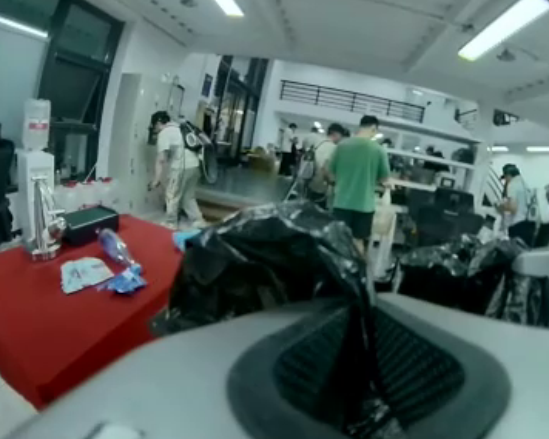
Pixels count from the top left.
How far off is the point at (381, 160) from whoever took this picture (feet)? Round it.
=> 6 feet.
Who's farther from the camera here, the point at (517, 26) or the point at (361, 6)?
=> The point at (361, 6).
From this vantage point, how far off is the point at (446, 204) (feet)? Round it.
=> 4 feet.
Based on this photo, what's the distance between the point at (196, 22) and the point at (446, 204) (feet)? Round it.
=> 14 feet.
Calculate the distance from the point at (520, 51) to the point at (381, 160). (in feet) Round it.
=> 8 feet.
